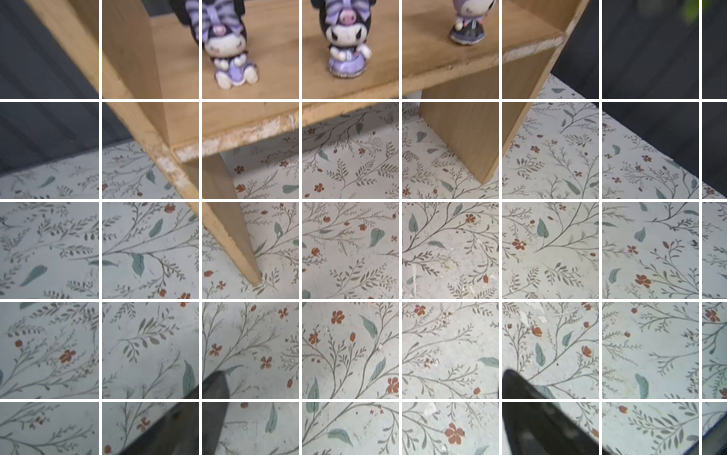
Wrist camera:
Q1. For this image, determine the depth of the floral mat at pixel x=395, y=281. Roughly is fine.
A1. I'd estimate 14 in.

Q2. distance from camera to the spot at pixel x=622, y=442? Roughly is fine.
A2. I'd say 11 in.

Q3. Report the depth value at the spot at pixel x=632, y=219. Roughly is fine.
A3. Estimated at 17 in.

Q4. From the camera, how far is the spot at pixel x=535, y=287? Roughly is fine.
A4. That's 14 in.

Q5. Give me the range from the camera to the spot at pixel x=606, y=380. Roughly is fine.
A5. Roughly 12 in.

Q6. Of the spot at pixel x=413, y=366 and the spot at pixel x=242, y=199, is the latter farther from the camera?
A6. yes

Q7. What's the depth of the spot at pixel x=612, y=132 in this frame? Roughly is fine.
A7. About 21 in.

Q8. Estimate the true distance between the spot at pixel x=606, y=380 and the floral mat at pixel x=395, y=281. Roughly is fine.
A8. That's roughly 10 in.

